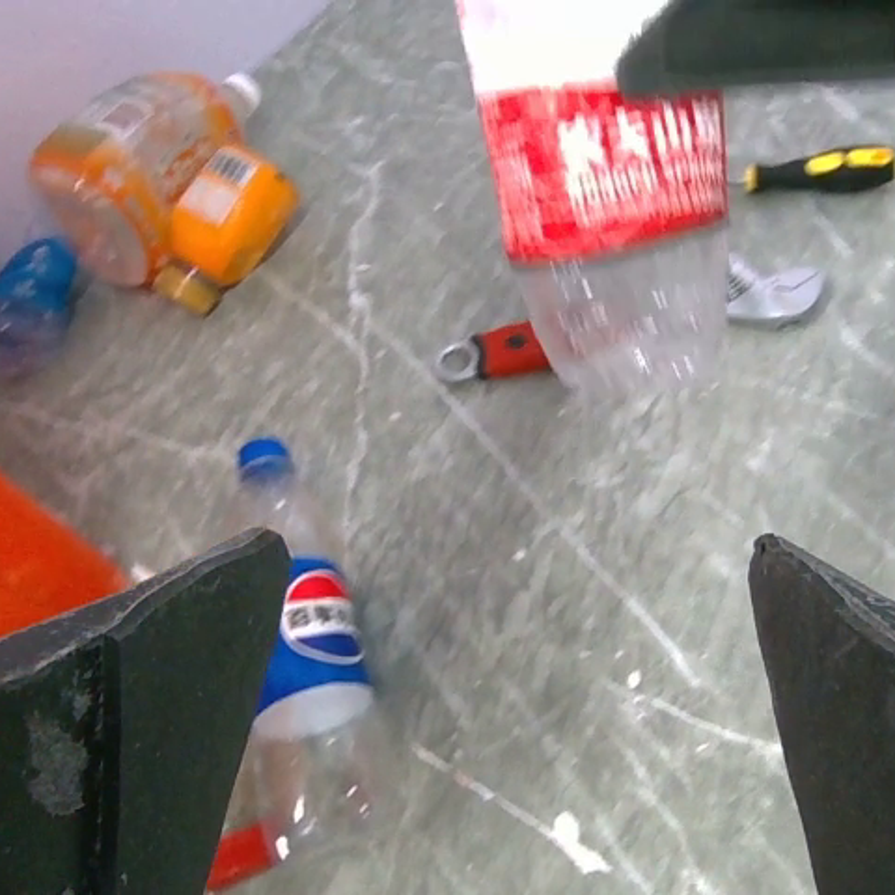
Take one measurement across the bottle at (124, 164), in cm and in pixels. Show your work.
Physical size ≈ 14.5 cm
Opposite edges: (75, 245), (182, 72)
Apparent size = √((182 - 75)² + (245 - 72)²) = 203 px
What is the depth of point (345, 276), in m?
0.592
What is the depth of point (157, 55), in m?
0.666
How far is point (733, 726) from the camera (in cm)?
39.7
